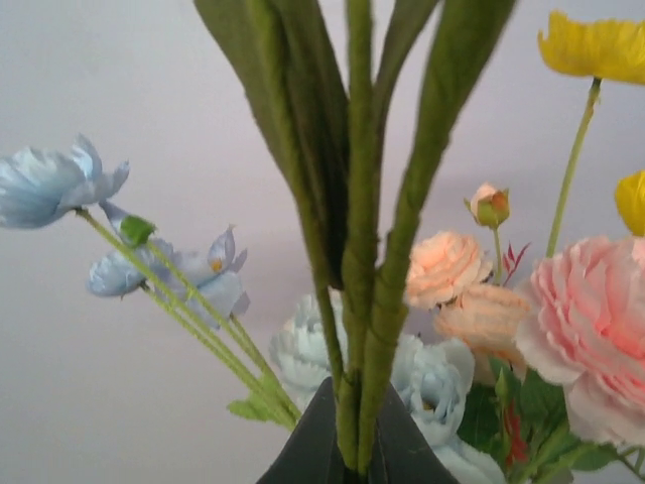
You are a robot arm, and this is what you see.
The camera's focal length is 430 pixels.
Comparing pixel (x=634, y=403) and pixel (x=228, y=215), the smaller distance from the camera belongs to pixel (x=634, y=403).
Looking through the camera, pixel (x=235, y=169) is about five hundred seven millimetres away.
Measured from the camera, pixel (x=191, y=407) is six hundred nine millimetres away.
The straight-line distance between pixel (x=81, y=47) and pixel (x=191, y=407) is four hundred sixty-two millimetres.
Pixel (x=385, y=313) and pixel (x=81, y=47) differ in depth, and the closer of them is pixel (x=385, y=313).
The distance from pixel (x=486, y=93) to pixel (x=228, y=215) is three hundred twenty-three millimetres.
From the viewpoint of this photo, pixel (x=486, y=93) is four hundred fifty-three millimetres away.
